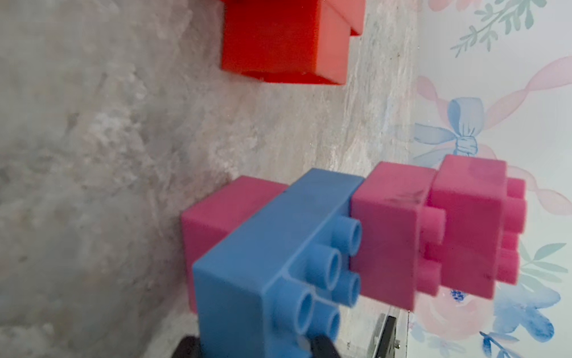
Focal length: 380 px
Depth-wise, the point at column 250, row 70 or the point at column 67, row 211: which comes first?

point at column 67, row 211

Farther one, the point at column 551, row 299 or the point at column 244, row 220?

point at column 551, row 299

Distance of the point at column 570, row 209 from the lens (cm)? Number only.

59.1

